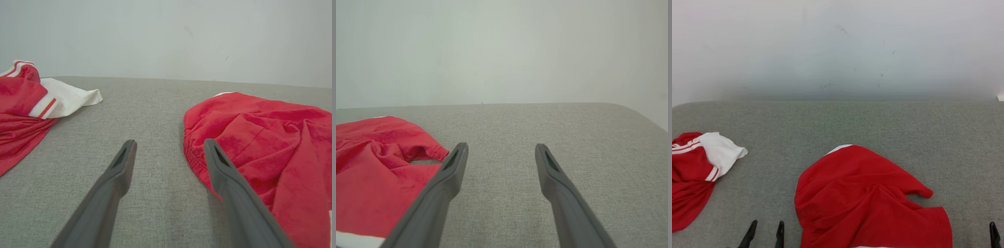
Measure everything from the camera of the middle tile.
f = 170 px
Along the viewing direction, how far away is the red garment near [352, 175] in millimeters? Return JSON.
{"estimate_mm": 192}
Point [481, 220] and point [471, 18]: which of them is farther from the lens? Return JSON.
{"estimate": "point [471, 18]"}
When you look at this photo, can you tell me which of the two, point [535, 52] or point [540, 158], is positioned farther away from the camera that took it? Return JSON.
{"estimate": "point [535, 52]"}
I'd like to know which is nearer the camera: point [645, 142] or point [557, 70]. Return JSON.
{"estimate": "point [645, 142]"}
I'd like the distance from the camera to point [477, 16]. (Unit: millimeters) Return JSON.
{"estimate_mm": 563}
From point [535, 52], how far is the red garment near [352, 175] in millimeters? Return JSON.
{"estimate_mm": 605}
